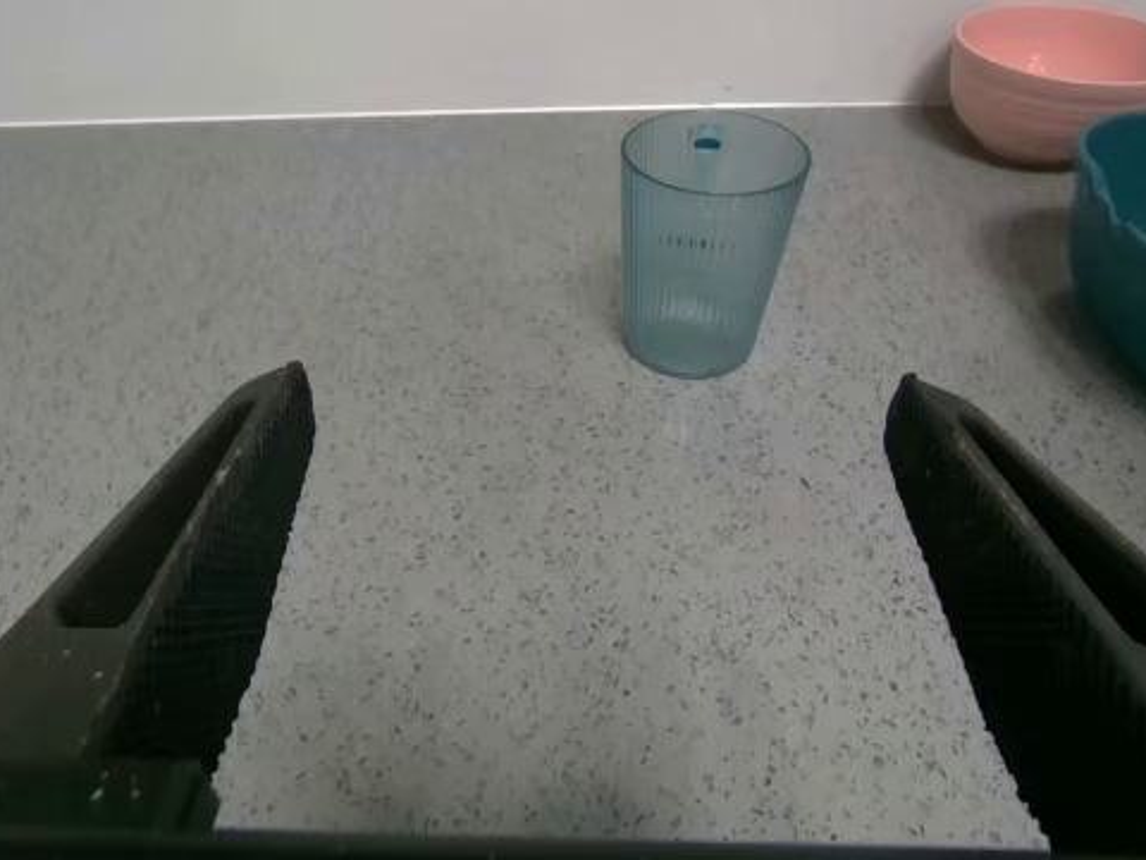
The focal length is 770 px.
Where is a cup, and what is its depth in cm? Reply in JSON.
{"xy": [710, 240], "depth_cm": 33.4}
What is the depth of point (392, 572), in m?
0.32
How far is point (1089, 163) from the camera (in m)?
0.38
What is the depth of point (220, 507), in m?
0.09
